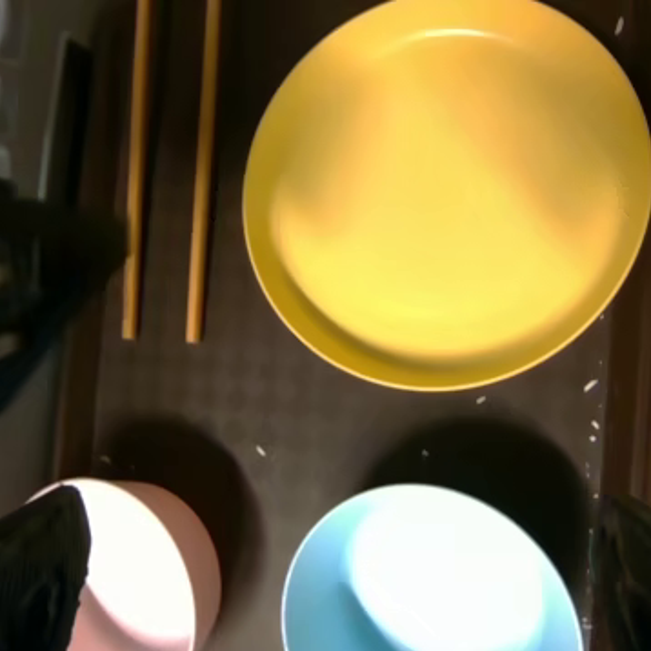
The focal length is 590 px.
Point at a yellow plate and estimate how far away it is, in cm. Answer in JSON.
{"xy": [450, 171], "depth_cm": 28.4}
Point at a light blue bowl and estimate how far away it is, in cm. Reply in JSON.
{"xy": [420, 575], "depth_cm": 27.6}
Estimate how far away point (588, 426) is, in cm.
25.9
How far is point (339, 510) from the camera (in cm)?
24.7
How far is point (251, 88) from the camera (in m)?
0.323
